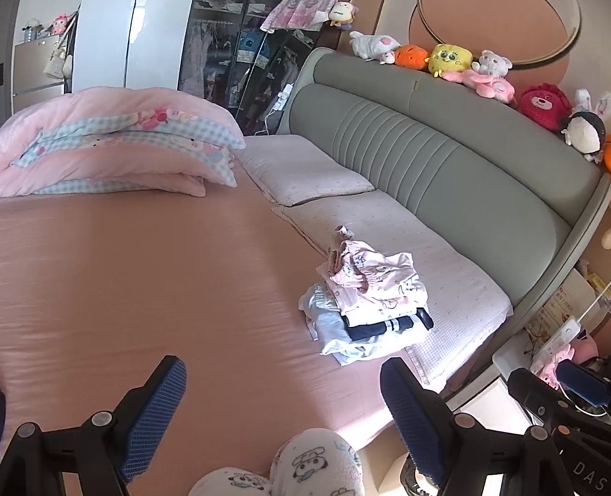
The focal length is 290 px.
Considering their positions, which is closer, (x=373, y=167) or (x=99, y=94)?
(x=99, y=94)

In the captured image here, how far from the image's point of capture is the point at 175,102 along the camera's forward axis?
30.01 inches

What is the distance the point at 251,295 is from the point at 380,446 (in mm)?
702

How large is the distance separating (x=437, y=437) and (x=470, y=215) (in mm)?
886

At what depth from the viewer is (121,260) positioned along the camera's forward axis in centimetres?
58.5

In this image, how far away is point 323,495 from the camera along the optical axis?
9.71 inches

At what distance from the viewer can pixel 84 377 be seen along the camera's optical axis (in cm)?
34.3

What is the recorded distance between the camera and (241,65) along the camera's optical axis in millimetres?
1880

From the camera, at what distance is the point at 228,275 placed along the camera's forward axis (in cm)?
64.4

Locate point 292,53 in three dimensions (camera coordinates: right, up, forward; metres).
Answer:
(-0.073, 1.631, 2.044)

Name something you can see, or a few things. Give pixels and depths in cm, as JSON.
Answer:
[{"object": "pale mat", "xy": [452, 264], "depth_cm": 75.9}, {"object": "headboard", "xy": [442, 165], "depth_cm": 87.7}]

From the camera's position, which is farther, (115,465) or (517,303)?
(517,303)

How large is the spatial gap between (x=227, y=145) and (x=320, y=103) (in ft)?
2.227

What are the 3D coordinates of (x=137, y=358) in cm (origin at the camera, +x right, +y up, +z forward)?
(-28.6, -18.4, 41.1)

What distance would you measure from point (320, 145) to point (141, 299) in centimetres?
113.5

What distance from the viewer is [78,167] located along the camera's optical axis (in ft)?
2.135

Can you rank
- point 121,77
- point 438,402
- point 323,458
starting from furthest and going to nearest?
1. point 121,77
2. point 323,458
3. point 438,402

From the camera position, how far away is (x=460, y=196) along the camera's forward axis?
2.711ft
